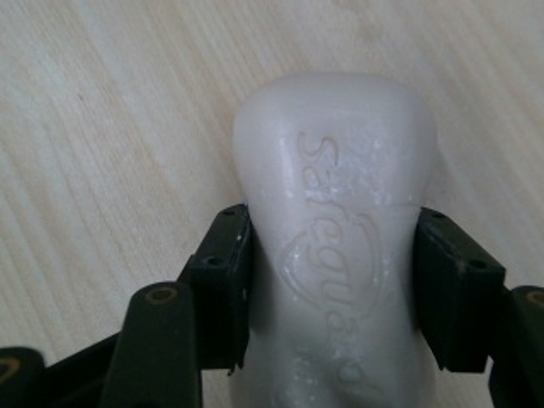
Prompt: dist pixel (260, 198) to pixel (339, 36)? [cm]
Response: 7.2

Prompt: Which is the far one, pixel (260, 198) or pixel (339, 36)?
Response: pixel (339, 36)

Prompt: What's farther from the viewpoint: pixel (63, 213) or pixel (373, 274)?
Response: pixel (63, 213)

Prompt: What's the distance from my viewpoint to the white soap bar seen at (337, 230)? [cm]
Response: 7.1

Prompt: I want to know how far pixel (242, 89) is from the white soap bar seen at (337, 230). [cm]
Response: 6.7

